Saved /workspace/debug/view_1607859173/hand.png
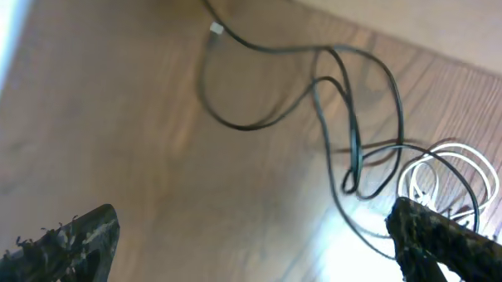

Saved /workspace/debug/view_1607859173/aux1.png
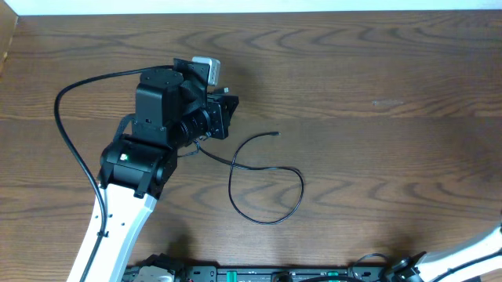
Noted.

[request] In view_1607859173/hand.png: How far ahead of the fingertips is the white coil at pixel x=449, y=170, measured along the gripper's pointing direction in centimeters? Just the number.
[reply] 22.4
